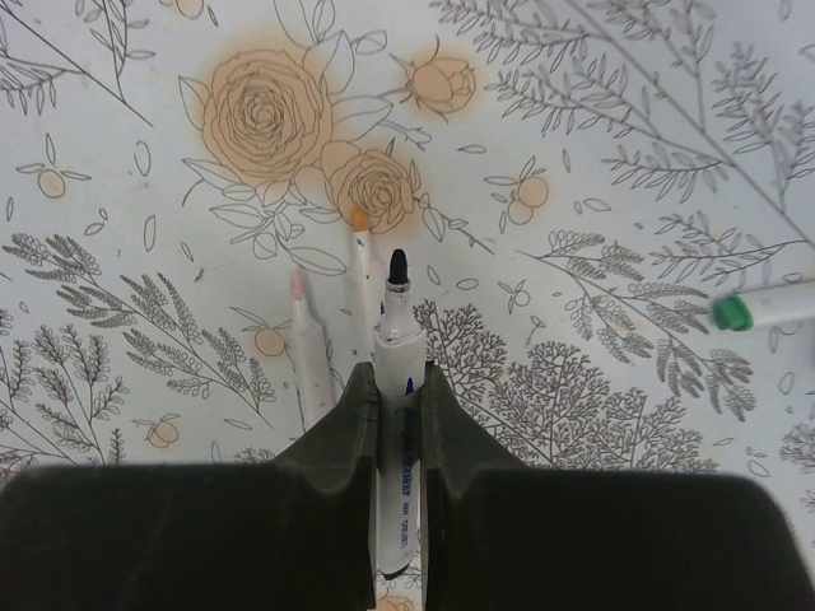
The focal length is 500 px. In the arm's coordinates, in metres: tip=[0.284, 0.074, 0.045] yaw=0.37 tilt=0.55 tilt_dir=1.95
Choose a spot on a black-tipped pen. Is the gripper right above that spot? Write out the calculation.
Black-tipped pen: at (397, 337)
Where the gripper would land: (403, 375)
Offset right in the picture: about -0.001 m
Offset up in the picture: about 0.022 m
Picture right, in the arm's axes = (cos(yaw), sin(yaw)) = (cos(0.37), sin(0.37)) = (0.932, 0.362)
Picture up, in the arm's axes = (-sin(yaw), cos(yaw)) = (-0.362, 0.932)
Move = offset right * picture right + offset up * picture up = -0.001 * (0.932, 0.362) + 0.022 * (-0.362, 0.932) = (-0.009, 0.020) m
Target = tip + move = (0.284, 0.074) + (-0.009, 0.020) = (0.275, 0.094) m
Length of the move = sqrt((-0.009)^2 + 0.020^2) = 0.022 m
Lined up (within 0.02 m)? 0.022 >= 0.02, so no
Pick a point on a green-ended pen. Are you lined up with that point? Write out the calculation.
Green-ended pen: at (764, 307)
Where the gripper would land: (403, 375)
Offset right in the picture: about 0.120 m
Offset up in the picture: about 0.014 m
Picture right, in the arm's axes = (cos(yaw), sin(yaw)) = (cos(0.37), sin(0.37)) = (0.932, 0.362)
Picture up, in the arm's axes = (-sin(yaw), cos(yaw)) = (-0.362, 0.932)
Move = offset right * picture right + offset up * picture up = 0.120 * (0.932, 0.362) + 0.014 * (-0.362, 0.932) = (0.107, 0.056) m
Target = tip + move = (0.284, 0.074) + (0.107, 0.056) = (0.391, 0.130) m
Length of the move = sqrt(0.107^2 + 0.056^2) = 0.121 m
Lined up (within 0.02 m)? 0.121 >= 0.02, so no
